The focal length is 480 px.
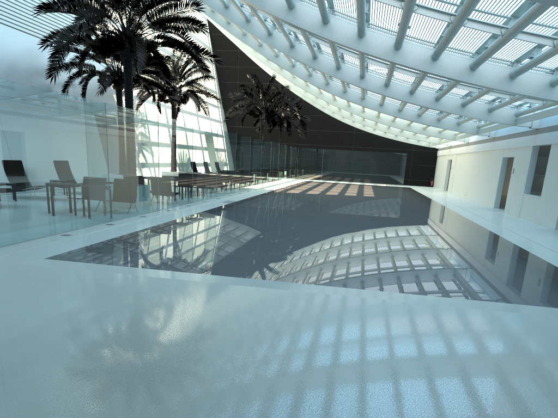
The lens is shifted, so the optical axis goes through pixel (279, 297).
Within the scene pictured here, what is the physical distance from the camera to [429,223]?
14.9m

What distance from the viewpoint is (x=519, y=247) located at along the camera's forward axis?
11.2 meters

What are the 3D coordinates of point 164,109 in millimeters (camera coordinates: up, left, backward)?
(11772, 7188, -29772)

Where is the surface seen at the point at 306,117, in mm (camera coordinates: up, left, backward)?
(14809, -2261, -39036)

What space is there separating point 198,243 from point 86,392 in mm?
6344

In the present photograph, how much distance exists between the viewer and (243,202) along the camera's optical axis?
60.9 feet

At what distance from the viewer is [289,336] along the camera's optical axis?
15.3 feet

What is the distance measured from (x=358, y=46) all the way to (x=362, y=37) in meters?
0.22

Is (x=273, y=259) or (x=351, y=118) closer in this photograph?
(x=273, y=259)

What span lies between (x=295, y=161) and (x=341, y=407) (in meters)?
38.7

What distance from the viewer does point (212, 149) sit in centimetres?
1821

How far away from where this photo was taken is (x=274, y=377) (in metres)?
3.77

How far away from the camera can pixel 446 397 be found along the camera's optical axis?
3611 millimetres

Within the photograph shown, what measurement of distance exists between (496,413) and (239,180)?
67.7 ft

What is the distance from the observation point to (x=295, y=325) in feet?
16.4

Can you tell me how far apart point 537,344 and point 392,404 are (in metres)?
2.29

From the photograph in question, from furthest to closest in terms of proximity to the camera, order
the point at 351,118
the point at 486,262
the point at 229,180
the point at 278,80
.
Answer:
1. the point at 278,80
2. the point at 351,118
3. the point at 229,180
4. the point at 486,262

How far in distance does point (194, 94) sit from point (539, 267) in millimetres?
20265

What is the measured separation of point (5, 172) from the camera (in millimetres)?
7828

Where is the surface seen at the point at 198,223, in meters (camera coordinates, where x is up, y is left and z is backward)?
(1.87, 2.06, -12.11)

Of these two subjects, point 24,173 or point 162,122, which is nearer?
point 24,173

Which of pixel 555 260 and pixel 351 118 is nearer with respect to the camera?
pixel 555 260

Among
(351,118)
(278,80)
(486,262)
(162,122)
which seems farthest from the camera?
(278,80)
